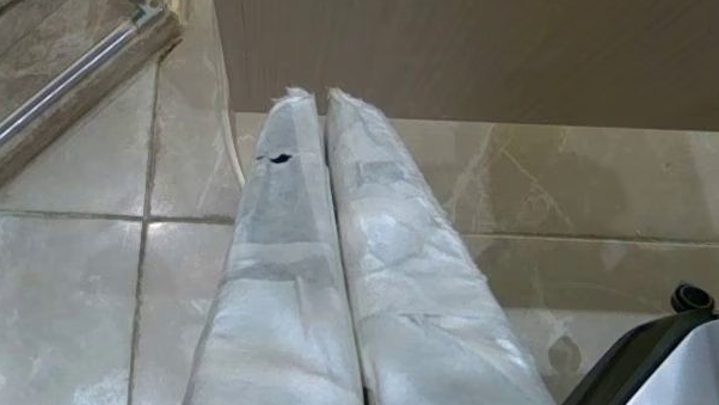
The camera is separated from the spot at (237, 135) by 66.1 cm.
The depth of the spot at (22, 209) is 62.3 cm.
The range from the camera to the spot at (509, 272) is 66.7 cm.
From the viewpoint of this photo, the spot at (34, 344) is 60.2 cm away.
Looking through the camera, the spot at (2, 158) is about 60.0 cm away.
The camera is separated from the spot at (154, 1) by 63.2 cm.
